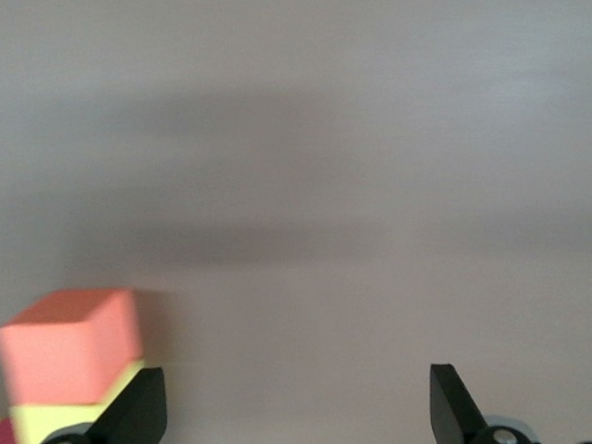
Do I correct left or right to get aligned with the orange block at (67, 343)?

Left

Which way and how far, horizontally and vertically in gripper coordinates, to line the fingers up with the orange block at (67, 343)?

Left: 0.165 m, then down: 0.047 m

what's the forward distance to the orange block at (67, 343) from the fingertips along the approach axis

0.137 m

